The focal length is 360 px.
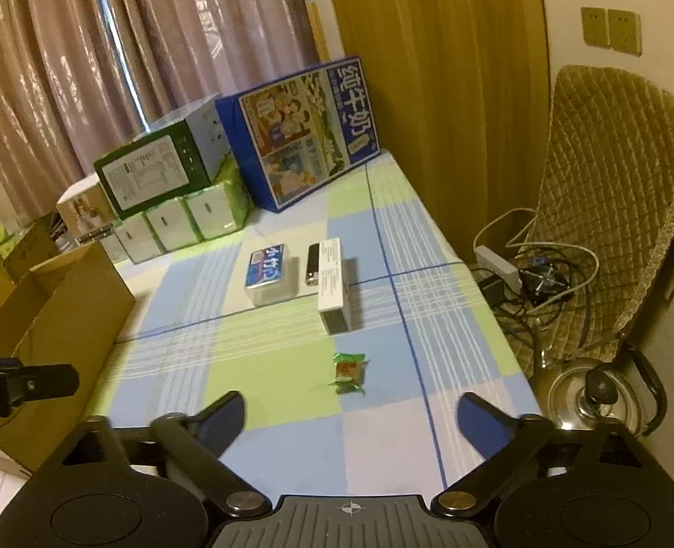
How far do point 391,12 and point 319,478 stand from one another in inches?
32.15

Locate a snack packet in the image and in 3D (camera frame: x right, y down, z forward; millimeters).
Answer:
[349,372], at (12, 90, 328)

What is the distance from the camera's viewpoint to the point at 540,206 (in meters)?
0.822

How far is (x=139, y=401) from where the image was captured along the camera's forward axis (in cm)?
37.1

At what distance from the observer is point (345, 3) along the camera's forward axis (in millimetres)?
601

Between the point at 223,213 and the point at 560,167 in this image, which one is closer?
the point at 223,213

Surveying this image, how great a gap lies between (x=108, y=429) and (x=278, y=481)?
0.779 feet

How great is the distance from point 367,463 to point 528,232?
84.8 centimetres

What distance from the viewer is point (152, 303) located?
528 mm

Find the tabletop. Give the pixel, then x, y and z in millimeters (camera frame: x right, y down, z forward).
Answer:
(386, 459), at (39, 148, 263)

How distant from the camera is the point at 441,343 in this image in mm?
343

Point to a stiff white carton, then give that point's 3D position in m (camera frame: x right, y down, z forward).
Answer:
(335, 284), at (-0.002, 0.012, 0.393)

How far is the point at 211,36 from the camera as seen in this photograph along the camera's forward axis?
47.77 inches

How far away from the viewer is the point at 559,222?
2.471 feet

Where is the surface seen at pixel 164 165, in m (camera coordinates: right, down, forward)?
(-0.292, -0.189, 0.550)

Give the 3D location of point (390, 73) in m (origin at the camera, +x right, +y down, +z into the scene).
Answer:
(0.112, -0.442, 0.702)

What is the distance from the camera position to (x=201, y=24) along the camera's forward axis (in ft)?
3.858

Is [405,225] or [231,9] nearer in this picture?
[405,225]

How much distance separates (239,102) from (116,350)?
424mm

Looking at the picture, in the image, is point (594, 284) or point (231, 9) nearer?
point (594, 284)
